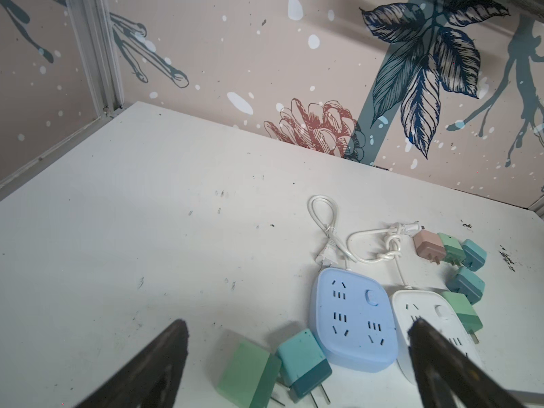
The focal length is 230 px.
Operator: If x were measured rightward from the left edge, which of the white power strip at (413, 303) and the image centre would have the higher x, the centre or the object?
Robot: the object
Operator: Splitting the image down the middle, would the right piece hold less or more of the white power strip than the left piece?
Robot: more
